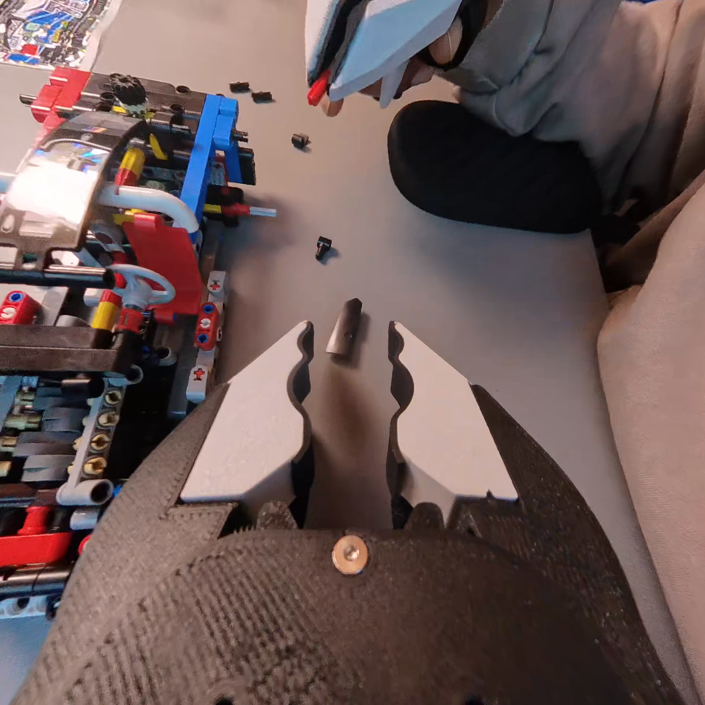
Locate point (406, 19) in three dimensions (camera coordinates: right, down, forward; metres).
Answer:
(0.020, -0.122, 0.109)

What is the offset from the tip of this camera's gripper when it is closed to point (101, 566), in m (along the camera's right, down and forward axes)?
(-0.044, 0.052, -0.101)

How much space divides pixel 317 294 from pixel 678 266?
0.21 m

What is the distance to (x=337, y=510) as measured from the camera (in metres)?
0.14

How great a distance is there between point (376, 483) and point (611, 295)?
0.24m

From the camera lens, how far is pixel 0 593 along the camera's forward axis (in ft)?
0.28

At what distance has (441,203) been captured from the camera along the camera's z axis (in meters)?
0.22

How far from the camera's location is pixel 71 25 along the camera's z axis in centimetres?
23.9

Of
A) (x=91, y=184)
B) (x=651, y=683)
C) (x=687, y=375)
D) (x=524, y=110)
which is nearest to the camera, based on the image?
(x=651, y=683)

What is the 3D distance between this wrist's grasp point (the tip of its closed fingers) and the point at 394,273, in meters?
0.07

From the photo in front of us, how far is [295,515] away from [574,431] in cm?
16.6

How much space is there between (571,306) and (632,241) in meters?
0.10

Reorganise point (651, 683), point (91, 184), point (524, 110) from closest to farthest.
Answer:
point (651, 683) < point (91, 184) < point (524, 110)

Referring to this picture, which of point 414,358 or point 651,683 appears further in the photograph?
point 414,358

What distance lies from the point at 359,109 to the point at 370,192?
0.10 metres

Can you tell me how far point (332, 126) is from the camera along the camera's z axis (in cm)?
25.0

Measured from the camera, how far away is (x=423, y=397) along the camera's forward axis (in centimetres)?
8.9

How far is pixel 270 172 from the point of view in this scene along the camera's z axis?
21.7cm

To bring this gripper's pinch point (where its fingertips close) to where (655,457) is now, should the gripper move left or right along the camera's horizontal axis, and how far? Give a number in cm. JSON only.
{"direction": "right", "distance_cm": 15.6}

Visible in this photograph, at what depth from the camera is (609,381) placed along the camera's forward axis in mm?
185

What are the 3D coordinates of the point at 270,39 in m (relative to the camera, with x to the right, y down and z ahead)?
(-0.078, -0.300, 0.284)

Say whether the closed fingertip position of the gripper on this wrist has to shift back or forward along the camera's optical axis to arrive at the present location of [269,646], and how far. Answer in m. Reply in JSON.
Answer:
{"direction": "back", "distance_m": 0.112}

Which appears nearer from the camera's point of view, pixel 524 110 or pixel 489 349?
pixel 489 349

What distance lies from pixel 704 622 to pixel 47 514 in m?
0.26

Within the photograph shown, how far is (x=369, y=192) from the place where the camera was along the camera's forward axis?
0.744 ft

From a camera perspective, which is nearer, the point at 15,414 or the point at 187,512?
the point at 187,512

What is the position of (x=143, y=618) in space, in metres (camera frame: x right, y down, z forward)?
(-0.030, 0.039, 0.043)
